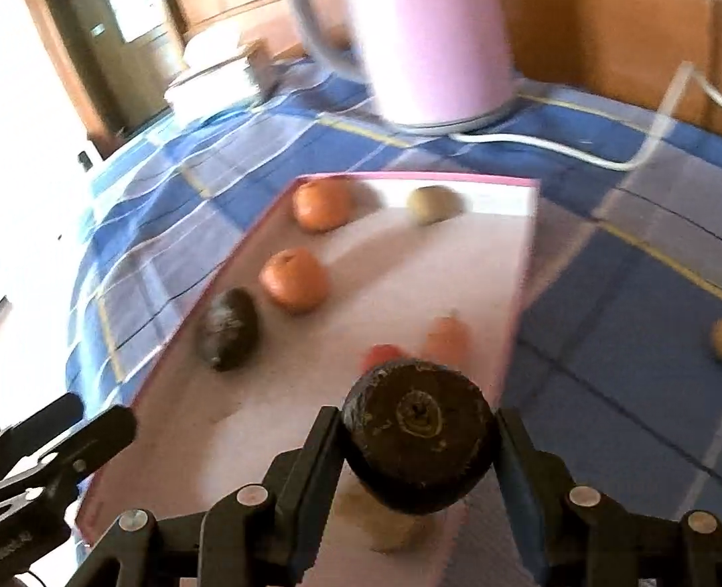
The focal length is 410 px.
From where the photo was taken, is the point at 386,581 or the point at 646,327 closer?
the point at 386,581

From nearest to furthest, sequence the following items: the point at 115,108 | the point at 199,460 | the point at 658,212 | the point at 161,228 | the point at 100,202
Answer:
the point at 199,460, the point at 658,212, the point at 161,228, the point at 100,202, the point at 115,108

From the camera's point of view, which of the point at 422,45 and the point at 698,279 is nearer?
the point at 698,279

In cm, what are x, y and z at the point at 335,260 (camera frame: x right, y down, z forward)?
(-1.8, -2.3, 28.2)

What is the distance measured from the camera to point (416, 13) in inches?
11.30

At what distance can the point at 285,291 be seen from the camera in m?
0.237

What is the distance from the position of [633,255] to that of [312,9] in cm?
35.6

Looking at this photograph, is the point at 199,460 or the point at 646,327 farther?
the point at 199,460

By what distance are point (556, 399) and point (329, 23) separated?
77.5 centimetres

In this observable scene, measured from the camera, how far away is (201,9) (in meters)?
1.013

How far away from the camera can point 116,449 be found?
0.152 m

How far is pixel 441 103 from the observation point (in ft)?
1.117

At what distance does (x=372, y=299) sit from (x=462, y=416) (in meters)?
0.150

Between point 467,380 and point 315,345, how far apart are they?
140 millimetres

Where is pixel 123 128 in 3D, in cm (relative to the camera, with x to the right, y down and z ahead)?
(-248.1, -167.3, 347.2)

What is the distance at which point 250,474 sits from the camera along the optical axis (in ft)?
0.631

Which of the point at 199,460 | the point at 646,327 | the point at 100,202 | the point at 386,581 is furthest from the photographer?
the point at 100,202

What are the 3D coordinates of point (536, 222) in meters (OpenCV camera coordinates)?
(0.116, -0.048, 0.255)

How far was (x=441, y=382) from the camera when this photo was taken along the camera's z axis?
0.108m

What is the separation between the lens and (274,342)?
0.815 ft

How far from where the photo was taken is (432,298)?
0.234m

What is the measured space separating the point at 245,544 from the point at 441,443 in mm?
56

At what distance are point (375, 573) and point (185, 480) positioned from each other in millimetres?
119
